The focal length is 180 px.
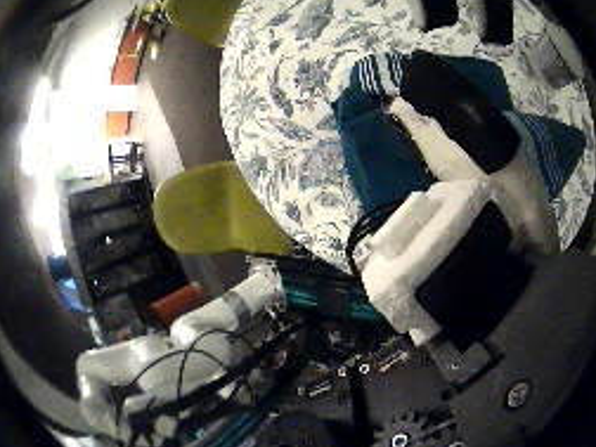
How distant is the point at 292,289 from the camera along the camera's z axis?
51.6 cm

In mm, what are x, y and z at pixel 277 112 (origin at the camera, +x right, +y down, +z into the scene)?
(-39, -217, 314)

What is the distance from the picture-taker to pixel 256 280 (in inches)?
20.39

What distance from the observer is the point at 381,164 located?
19.5cm

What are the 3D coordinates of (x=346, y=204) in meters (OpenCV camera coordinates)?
(0.082, -0.031, 0.298)

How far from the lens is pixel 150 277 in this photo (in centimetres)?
272.4

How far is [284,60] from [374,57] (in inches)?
7.34

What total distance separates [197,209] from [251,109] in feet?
2.02

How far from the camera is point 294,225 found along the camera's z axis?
14.52 inches

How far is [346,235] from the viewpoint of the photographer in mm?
314

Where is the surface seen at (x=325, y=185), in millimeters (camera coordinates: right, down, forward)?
(48, -66, 309)

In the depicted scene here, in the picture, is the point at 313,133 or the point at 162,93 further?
the point at 162,93

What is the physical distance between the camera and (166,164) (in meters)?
2.41

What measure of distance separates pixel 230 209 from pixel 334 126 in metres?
0.76

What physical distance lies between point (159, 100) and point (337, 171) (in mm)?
3863

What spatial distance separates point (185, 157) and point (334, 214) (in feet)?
8.61

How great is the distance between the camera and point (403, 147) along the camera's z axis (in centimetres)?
17.1

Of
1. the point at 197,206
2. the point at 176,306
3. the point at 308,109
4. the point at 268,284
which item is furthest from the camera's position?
the point at 176,306

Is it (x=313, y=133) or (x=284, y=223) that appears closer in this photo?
(x=313, y=133)

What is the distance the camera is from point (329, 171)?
0.30 metres

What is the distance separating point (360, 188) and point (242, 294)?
40.0cm

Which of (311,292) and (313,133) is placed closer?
(313,133)

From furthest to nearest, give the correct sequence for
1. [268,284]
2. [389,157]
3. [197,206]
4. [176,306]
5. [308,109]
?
[176,306]
[197,206]
[268,284]
[308,109]
[389,157]
